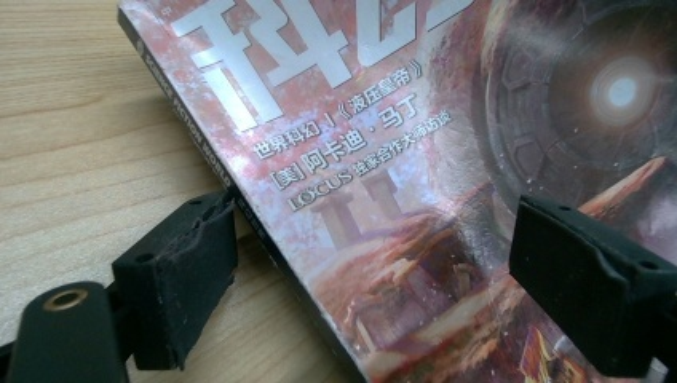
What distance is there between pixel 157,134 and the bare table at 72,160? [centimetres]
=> 2.5cm
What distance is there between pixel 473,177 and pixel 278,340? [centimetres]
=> 7.5cm
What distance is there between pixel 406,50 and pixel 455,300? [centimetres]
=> 7.7cm
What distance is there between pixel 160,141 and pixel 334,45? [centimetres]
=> 6.4cm
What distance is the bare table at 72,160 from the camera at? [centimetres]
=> 9.9cm
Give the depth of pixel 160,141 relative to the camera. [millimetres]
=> 113mm
